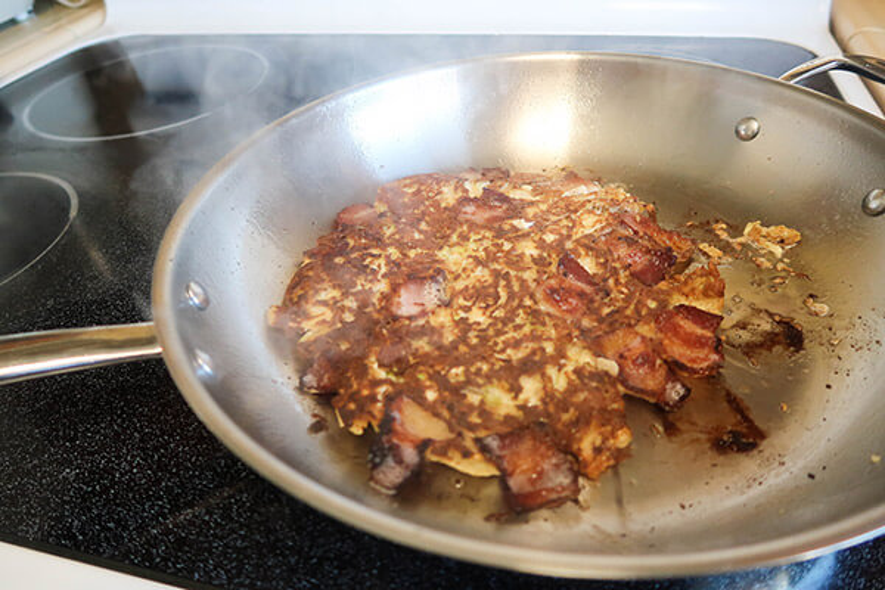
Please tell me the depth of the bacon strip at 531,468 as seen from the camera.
0.259 m
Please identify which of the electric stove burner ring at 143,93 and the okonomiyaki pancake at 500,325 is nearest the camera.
the okonomiyaki pancake
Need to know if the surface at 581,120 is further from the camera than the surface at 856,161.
yes
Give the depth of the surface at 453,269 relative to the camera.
0.337 m
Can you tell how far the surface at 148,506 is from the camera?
0.260 m
